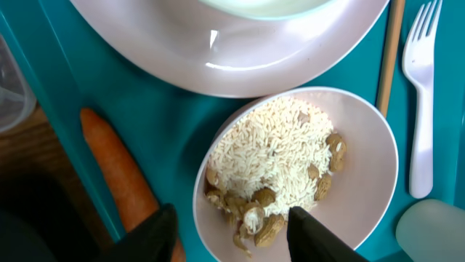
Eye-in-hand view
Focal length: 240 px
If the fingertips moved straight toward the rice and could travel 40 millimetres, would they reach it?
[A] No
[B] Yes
A
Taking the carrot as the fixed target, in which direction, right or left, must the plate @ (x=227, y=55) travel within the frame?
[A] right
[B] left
B
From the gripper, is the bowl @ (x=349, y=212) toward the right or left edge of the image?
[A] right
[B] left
A
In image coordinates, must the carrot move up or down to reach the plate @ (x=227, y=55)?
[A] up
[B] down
A
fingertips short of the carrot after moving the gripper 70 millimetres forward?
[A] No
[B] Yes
A
